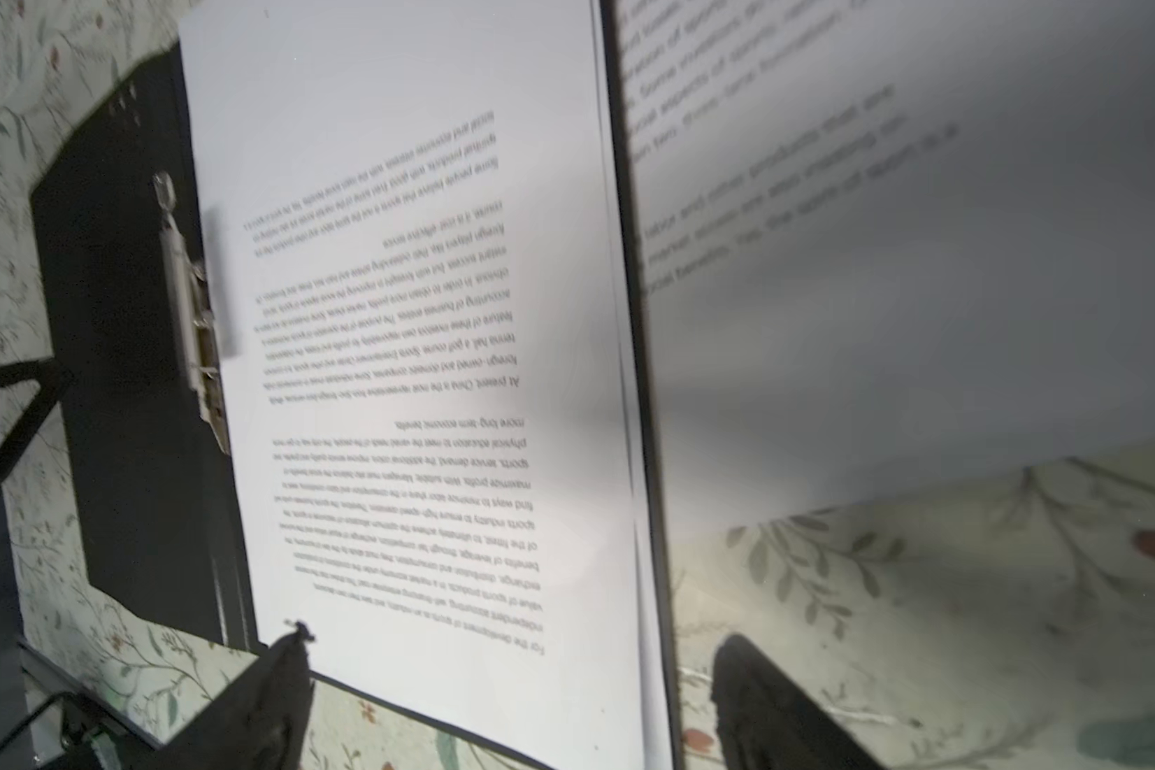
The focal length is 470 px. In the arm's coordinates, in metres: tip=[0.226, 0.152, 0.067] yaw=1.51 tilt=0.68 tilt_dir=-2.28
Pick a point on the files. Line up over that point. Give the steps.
Files: at (411, 312)
Going straight down, the gripper lands at: (609, 562)
Offset right in the image ~ -0.076 m
Offset up in the image ~ 0.071 m
Image right, in the arm's axes = (cos(yaw), sin(yaw)) = (cos(1.51), sin(1.51)) = (0.061, 0.998)
Image up, in the arm's axes = (-sin(yaw), cos(yaw)) = (-0.998, 0.061)
Move = offset right * image right + offset up * image up = -0.076 * (0.061, 0.998) + 0.071 * (-0.998, 0.061) = (-0.075, -0.072) m
New position = tip + move = (0.226, 0.152) + (-0.075, -0.072) = (0.151, 0.080) m
Length of the move = sqrt((-0.075)**2 + (-0.072)**2) = 0.104 m
Already lined up (within 0.02 m)? 0.104 >= 0.02, so no
